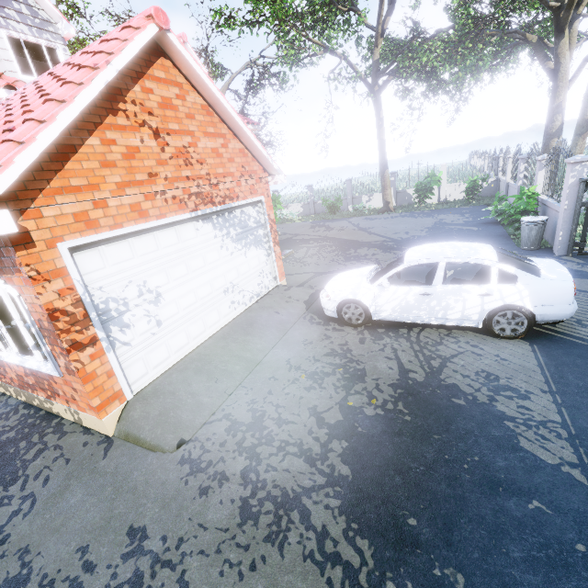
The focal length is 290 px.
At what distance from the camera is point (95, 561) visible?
2918mm

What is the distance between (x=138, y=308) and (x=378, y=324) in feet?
15.4

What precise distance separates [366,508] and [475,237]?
449 inches

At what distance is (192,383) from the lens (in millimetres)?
5074

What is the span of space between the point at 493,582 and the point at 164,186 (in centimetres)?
640

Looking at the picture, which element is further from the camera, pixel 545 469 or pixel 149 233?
pixel 149 233

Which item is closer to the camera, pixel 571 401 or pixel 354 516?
pixel 354 516

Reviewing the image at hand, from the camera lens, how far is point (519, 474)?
3.05m

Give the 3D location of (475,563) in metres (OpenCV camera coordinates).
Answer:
(1.51, 2.25, 2.45)

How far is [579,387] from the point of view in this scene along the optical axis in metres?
3.97

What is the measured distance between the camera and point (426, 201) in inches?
832

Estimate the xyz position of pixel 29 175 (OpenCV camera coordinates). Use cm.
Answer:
(-317, -142, 353)

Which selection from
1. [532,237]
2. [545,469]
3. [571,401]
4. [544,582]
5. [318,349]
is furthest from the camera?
[532,237]

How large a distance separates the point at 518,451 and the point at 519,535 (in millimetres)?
944

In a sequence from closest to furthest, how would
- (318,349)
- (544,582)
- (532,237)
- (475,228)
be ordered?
(544,582), (318,349), (532,237), (475,228)

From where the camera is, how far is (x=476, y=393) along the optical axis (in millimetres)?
4148

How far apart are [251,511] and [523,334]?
16.5ft

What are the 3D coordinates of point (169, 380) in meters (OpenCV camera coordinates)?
(-2.16, 1.51, 5.11)

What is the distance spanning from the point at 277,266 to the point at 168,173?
4175 millimetres

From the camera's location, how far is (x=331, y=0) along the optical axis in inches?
634

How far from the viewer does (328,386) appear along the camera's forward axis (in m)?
4.78

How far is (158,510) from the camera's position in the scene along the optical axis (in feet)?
10.8

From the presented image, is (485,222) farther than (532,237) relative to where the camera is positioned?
Yes
